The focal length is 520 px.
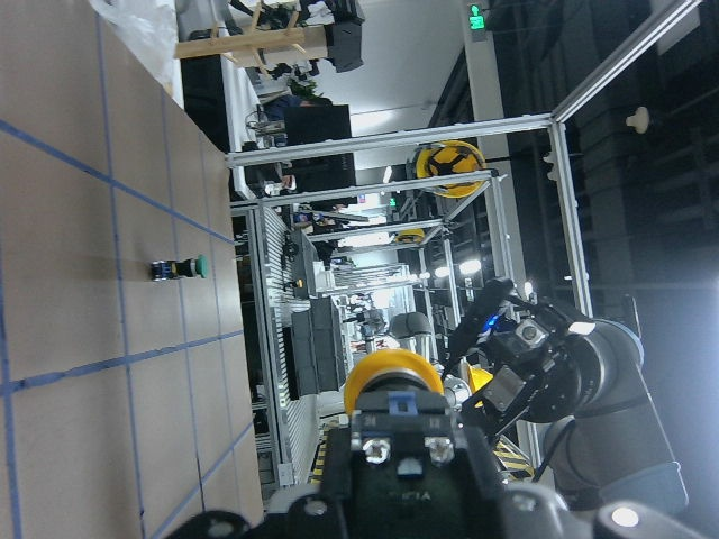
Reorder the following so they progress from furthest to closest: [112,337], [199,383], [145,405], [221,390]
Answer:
[221,390], [199,383], [145,405], [112,337]

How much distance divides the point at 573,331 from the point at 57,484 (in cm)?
49.1

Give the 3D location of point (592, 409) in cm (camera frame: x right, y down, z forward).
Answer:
(22.1, 13.2, 49.9)

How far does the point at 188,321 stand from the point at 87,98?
16.71 inches

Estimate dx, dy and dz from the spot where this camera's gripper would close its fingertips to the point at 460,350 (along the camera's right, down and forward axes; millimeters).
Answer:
(78, 16, 324)

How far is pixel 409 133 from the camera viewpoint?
1440 mm

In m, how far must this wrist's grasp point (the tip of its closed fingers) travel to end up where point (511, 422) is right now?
0.245

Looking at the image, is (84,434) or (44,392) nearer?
(44,392)

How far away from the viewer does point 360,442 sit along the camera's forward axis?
0.441ft

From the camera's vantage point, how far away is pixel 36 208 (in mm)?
526

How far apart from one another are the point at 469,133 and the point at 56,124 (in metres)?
1.098

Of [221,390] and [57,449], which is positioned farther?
[221,390]

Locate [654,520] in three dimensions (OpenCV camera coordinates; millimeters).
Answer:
(58, 50, 104)

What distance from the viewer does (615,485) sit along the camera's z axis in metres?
0.486

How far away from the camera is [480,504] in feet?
0.393

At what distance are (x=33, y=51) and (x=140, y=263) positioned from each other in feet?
1.030

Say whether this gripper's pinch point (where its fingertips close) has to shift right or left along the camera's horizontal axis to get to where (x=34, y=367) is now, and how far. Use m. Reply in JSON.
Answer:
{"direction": "left", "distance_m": 0.320}

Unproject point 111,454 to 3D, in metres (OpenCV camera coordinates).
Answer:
(-0.295, 0.215, 0.613)

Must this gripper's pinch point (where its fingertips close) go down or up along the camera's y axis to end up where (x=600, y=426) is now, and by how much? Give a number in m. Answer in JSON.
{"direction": "down", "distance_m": 0.090}

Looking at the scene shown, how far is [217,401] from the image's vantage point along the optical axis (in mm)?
1077

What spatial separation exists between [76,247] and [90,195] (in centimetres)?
8.4

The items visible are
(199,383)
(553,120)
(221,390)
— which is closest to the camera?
(199,383)

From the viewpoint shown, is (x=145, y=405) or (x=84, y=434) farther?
(x=145, y=405)

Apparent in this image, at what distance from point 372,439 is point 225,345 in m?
1.113

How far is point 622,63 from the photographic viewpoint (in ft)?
3.751

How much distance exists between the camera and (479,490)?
12.2 centimetres

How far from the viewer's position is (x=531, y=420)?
0.416m
